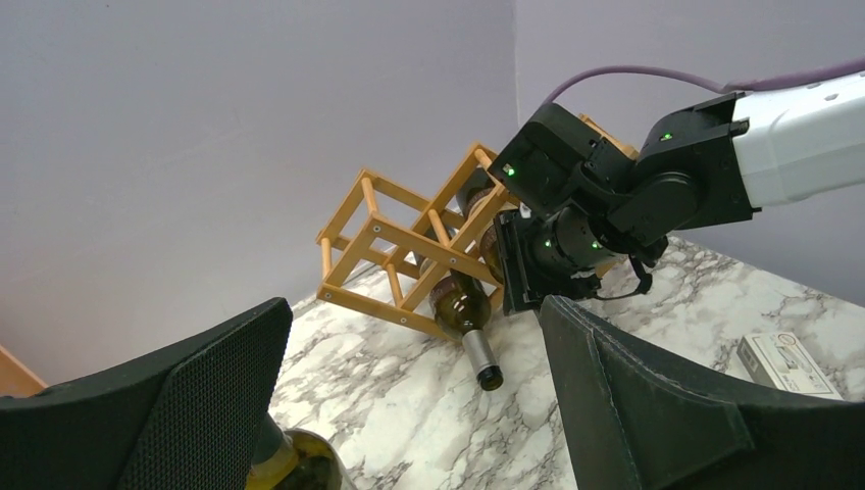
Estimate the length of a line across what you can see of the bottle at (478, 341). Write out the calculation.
Real span ≈ 14.9 cm
Endpoints: (444, 276), (501, 383)
Span in the image = √((501 - 444)² + (383 - 276)²) = 121 px
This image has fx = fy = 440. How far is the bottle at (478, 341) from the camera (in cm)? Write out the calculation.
Distance = focal length × real span / span in the image = 440 × 14.9 / 121 = 54.2 cm
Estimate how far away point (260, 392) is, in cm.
12.4
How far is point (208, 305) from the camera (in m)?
0.659
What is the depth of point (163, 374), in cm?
8.2
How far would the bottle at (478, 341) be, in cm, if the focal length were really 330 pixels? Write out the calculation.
Distance = focal length × real span / span in the image = 330 × 14.9 / 121 = 40.6 cm
